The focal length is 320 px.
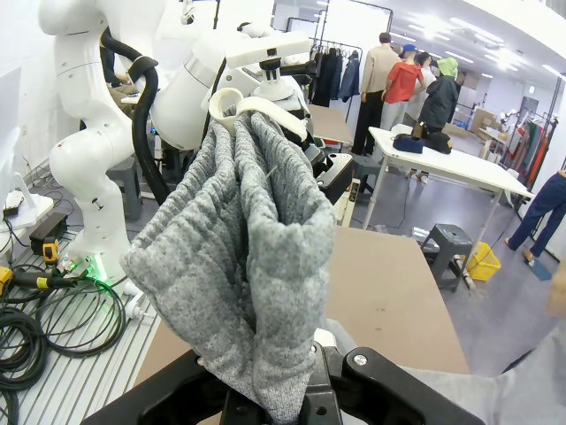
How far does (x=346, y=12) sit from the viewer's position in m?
3.693

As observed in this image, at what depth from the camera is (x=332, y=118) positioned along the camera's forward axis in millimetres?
2661

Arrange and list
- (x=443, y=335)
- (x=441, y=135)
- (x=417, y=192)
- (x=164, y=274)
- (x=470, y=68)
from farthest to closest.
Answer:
(x=470, y=68), (x=417, y=192), (x=441, y=135), (x=443, y=335), (x=164, y=274)

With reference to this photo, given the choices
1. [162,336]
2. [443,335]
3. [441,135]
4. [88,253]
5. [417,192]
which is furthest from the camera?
[417,192]

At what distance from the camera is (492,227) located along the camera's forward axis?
3.121 metres

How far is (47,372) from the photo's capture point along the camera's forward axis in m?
0.490

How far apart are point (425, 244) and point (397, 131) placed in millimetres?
868

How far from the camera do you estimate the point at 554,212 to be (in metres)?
2.303

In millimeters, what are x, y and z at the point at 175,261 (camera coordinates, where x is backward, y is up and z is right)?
(-73, -10, -25)

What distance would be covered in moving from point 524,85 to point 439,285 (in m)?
5.723

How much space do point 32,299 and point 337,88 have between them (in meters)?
3.980

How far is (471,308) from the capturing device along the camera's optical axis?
1.949 metres

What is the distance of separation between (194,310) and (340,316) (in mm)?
569

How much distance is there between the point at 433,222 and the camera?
2.915m

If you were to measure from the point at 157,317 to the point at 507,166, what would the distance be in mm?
5240

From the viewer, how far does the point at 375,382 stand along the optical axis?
0.287ft

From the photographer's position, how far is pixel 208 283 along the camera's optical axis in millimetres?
77

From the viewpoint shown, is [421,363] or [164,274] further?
[421,363]

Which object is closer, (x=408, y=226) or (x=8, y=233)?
(x=8, y=233)

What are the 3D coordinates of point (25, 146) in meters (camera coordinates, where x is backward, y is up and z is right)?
(-2.299, 0.714, -2.468)

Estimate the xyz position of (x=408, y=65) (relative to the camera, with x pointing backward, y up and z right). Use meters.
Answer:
(-3.338, 1.859, 1.500)

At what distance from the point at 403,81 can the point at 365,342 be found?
12.011ft

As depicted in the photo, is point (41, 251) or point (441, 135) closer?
point (41, 251)
